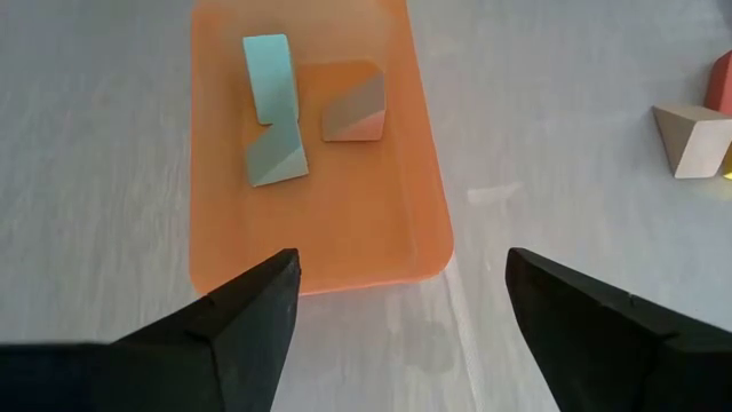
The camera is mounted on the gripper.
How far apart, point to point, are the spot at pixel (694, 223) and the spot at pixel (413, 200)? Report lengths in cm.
Looks like 19.5 cm.
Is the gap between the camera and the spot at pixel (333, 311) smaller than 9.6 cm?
no
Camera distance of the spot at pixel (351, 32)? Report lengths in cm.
26.0 cm, roughly.
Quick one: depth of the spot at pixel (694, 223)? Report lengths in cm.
It's about 25.4 cm away.
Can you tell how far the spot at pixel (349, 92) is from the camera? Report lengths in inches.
10.1 in from the camera.
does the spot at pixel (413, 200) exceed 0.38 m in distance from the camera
no
